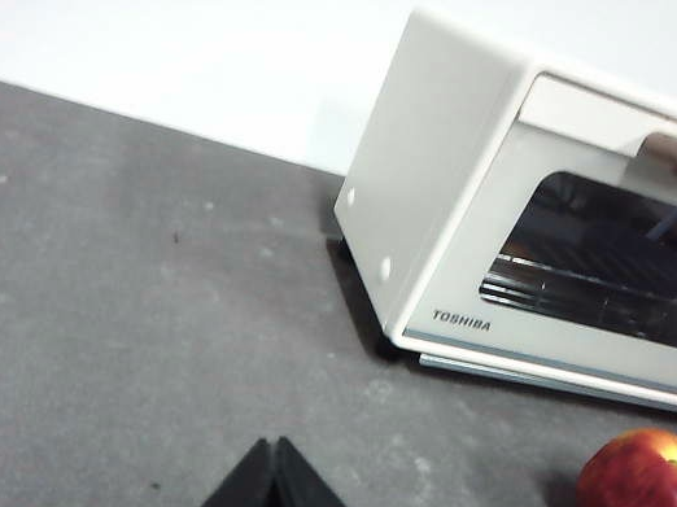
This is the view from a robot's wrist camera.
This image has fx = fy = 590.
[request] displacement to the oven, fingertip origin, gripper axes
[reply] 13.8 cm right, then 1.0 cm up, then 22.7 cm forward.
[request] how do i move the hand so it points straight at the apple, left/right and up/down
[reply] 17.3 cm right, then 11.6 cm down.
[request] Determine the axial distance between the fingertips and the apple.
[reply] Approx. 13.0 cm.
